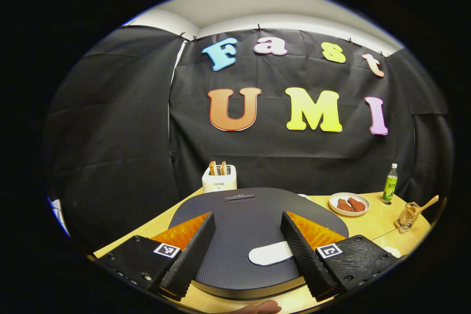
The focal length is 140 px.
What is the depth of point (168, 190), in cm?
74.9
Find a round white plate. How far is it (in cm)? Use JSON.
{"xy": [348, 203], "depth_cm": 47.1}
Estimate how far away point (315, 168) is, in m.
0.708
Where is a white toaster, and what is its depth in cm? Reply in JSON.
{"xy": [219, 180], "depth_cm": 44.0}
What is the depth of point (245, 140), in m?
0.713
